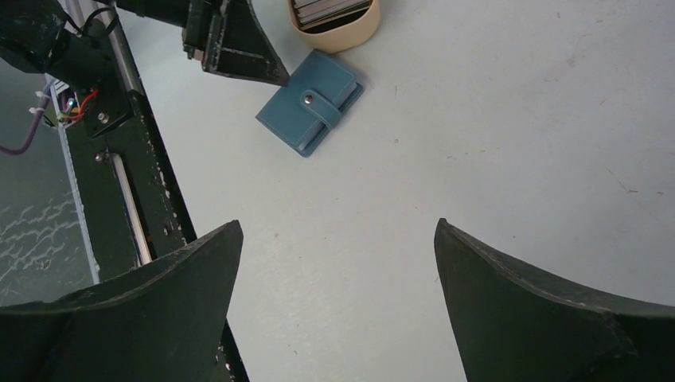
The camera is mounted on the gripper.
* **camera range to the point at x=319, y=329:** 13.1 inches
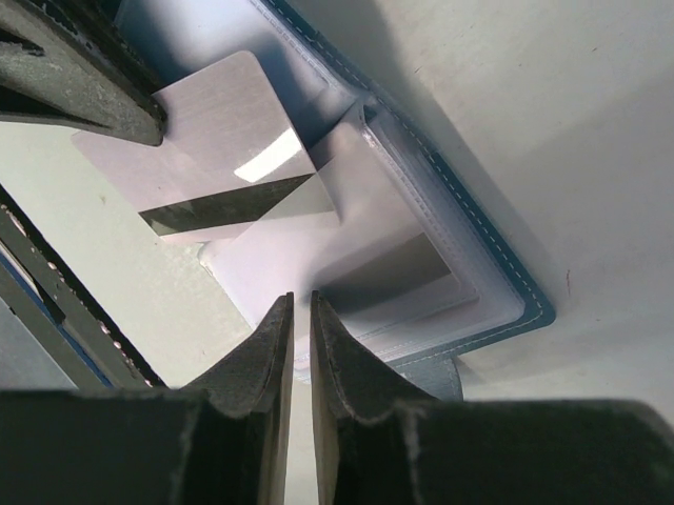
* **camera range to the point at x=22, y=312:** 13.6 inches
